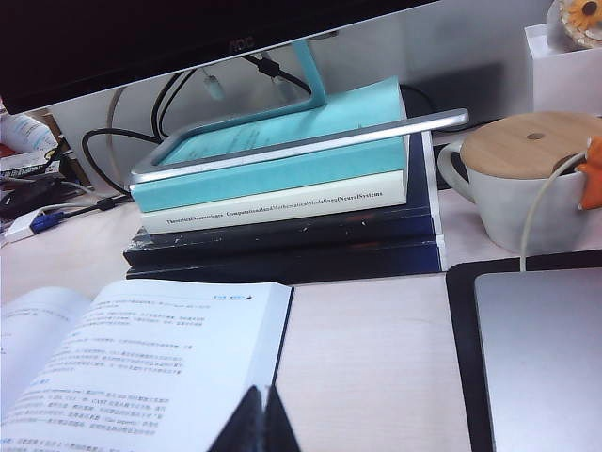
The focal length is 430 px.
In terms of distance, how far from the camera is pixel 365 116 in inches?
16.08

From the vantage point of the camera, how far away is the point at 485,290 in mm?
276

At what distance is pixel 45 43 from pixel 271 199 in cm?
26.4

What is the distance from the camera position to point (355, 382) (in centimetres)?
27.4

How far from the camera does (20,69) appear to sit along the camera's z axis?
0.42 metres

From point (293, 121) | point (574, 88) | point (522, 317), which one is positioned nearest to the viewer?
point (522, 317)

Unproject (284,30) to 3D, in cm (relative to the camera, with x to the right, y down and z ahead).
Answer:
(-1.9, -16.7, 37.1)

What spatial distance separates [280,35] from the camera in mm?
374

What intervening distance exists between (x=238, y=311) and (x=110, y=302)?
128mm

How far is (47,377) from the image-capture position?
0.32 meters

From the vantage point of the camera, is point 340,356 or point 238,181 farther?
point 238,181

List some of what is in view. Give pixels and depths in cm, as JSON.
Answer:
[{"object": "laptop", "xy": [542, 354], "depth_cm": 22.8}, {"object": "lidded mug", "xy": [522, 180], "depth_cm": 28.9}, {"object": "monitor stand", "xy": [301, 142], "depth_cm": 38.0}]

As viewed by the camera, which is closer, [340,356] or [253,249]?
[340,356]

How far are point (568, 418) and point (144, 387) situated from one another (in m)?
0.25

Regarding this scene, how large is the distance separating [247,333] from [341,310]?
74 millimetres

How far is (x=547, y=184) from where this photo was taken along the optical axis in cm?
27.8

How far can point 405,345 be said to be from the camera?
28.9cm

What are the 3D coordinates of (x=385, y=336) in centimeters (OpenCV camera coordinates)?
(5.5, 7.8, 30.0)
